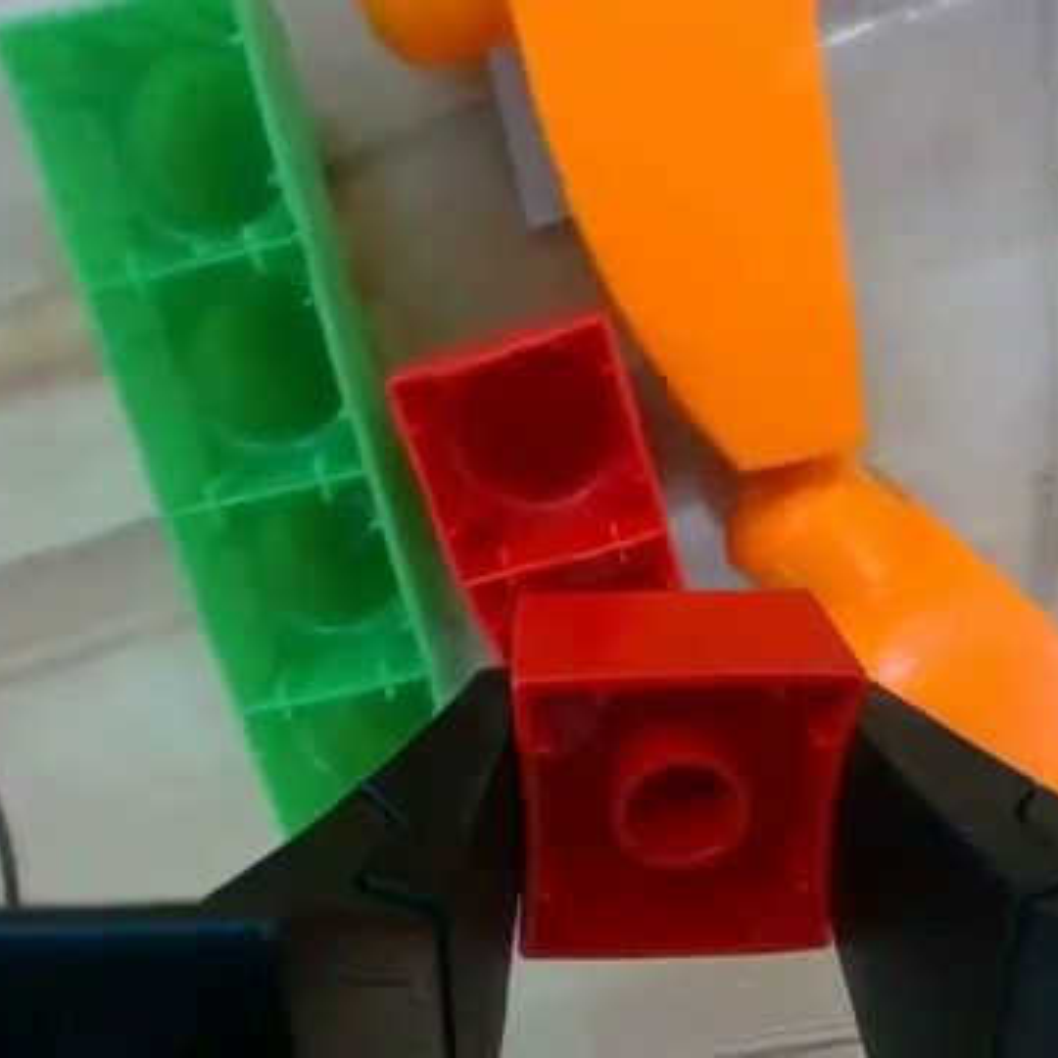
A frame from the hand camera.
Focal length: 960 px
If this picture were rotated 90 degrees clockwise, which of the small red plastic block near (x=686, y=689) or the long green plastic block near (x=157, y=98) would be further left? Return JSON.
=> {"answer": "the small red plastic block"}
The arm must reach the small red plastic block near (x=686, y=689), starting from the long green plastic block near (x=157, y=98); which direction across the image is that, right or left? Return JSON.
=> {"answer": "right"}
Which direction, left or right, would a camera pan that heads toward the long green plastic block near (x=157, y=98)? Return JSON.
=> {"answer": "left"}
